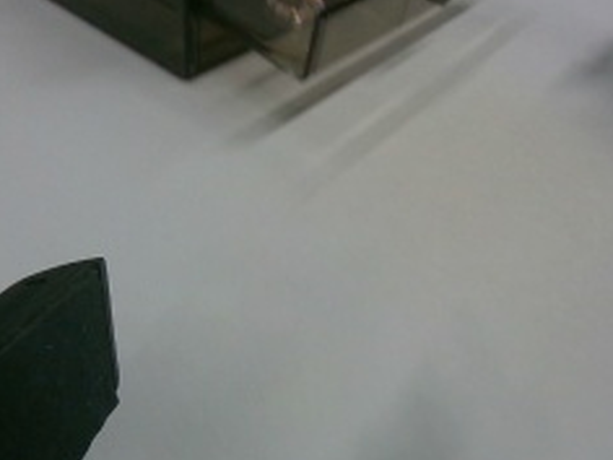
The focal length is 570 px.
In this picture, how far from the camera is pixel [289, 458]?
16.2 cm

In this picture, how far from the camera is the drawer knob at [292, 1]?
22.5 cm

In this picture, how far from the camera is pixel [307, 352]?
18.8 cm

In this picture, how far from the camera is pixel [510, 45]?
36.5 cm

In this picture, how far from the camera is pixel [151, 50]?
28.4 cm

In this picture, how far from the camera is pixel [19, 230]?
20.6 cm

